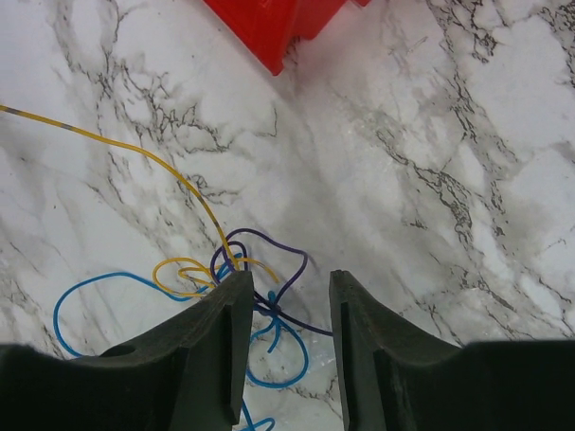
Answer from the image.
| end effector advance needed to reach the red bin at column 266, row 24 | 0.070 m |
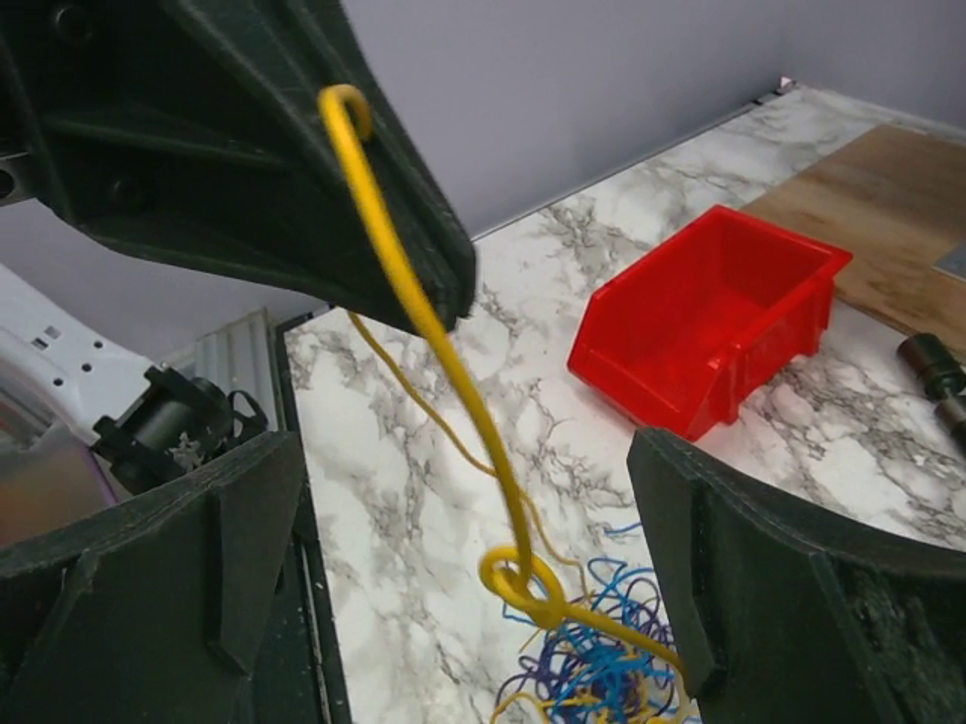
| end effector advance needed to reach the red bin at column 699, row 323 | 0.272 m |
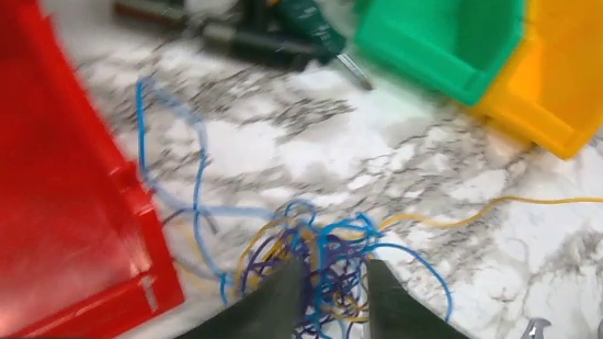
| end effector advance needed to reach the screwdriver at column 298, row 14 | 0.225 m |
